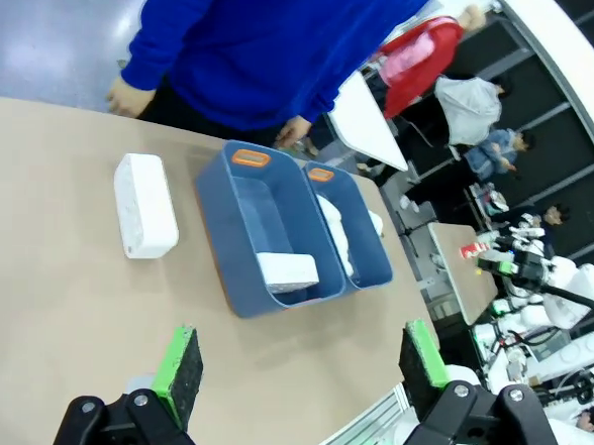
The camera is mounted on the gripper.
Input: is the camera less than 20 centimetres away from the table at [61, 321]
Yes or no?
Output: No
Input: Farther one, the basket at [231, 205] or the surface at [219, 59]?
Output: surface at [219, 59]
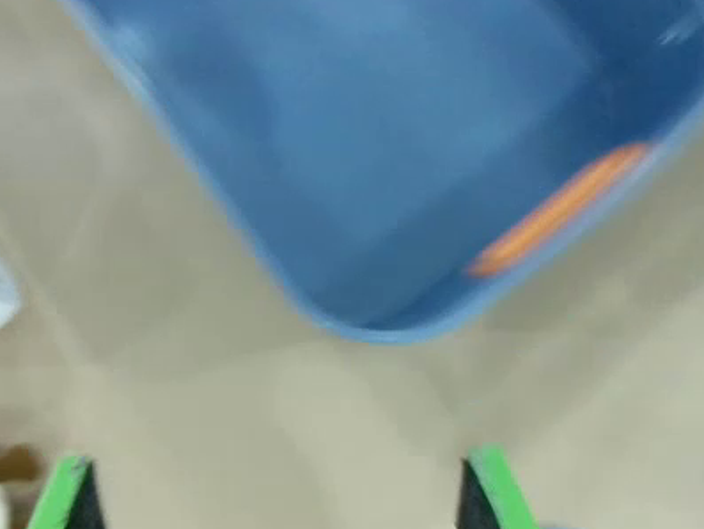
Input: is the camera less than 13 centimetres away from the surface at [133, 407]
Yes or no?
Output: No
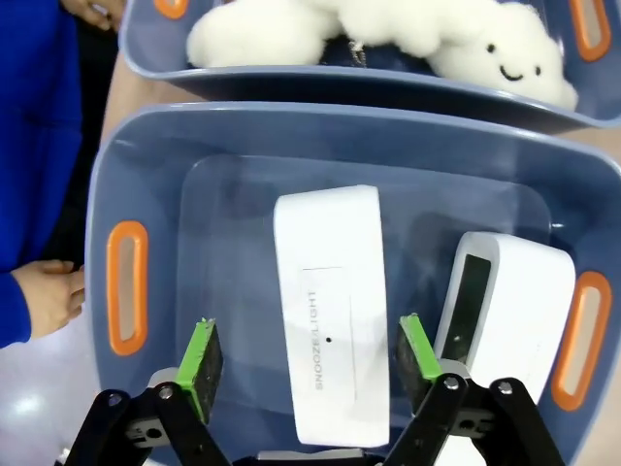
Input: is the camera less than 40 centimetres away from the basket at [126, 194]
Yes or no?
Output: Yes
